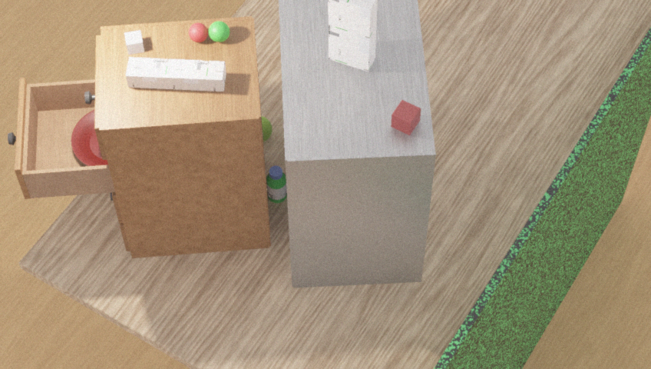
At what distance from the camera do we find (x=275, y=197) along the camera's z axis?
3.046 metres

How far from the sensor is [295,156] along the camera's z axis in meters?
2.534

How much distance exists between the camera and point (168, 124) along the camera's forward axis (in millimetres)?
2580

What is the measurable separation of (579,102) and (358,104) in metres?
0.836

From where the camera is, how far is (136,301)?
292.7 cm

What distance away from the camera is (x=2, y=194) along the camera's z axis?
13.747 ft

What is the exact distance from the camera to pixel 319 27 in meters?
2.711

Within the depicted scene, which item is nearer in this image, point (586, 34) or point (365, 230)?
point (365, 230)

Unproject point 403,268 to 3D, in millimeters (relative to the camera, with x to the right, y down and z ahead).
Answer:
(171, 185, 2896)

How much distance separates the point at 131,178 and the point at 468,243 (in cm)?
79.4

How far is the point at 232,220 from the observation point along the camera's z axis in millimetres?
2890

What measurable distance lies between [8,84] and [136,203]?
180.4 centimetres

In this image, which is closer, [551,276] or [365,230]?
[365,230]

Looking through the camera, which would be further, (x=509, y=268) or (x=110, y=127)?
(x=509, y=268)

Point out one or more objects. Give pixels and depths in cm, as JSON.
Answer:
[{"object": "box", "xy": [176, 74], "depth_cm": 260.1}, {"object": "block", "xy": [134, 42], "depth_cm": 265.3}]

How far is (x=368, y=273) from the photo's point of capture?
2.906 m

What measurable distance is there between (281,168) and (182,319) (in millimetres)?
408

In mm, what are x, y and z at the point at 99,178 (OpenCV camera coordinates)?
(-470, -12, 2739)
